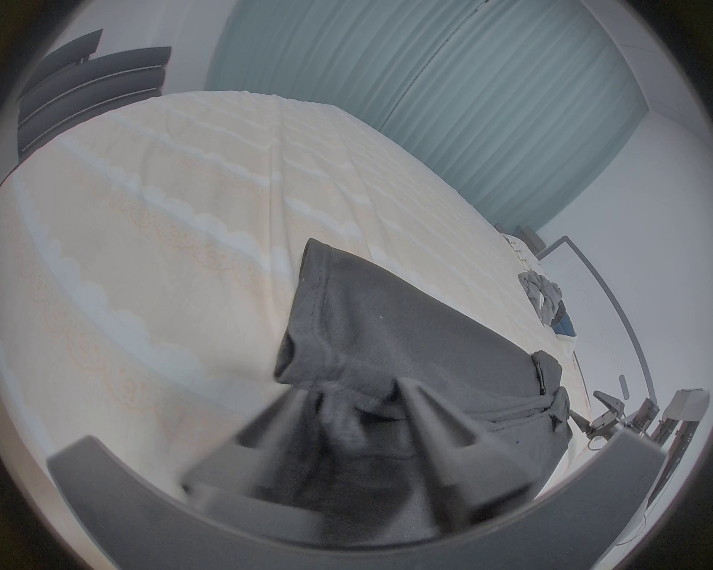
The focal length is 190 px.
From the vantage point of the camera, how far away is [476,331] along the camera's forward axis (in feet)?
0.626

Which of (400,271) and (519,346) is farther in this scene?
(519,346)

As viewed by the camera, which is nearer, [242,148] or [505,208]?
[242,148]

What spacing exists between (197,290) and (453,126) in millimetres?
1682

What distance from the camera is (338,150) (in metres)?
0.296

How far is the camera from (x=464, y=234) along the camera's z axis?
1.433 ft

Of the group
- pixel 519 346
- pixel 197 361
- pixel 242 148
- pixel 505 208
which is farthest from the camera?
pixel 505 208

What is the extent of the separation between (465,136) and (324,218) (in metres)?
1.600

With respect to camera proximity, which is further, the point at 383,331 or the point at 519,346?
the point at 519,346

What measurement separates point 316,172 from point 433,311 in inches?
7.79

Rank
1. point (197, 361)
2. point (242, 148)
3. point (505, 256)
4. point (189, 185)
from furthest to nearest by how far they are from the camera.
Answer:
point (505, 256) → point (242, 148) → point (189, 185) → point (197, 361)

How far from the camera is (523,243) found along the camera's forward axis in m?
1.131

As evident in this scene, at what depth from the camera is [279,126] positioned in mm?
236

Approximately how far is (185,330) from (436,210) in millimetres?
470

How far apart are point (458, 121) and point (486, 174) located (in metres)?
0.475

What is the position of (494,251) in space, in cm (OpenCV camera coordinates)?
(49.0, -12.1, 58.6)

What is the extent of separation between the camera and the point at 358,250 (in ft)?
0.534

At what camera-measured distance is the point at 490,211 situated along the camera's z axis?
1428 millimetres

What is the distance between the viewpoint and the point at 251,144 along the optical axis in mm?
173

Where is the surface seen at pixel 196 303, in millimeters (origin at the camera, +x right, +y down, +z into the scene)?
(-75, 8, 74)

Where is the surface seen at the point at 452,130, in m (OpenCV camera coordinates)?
(0.696, -1.121, 1.059)

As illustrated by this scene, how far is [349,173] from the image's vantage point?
253mm
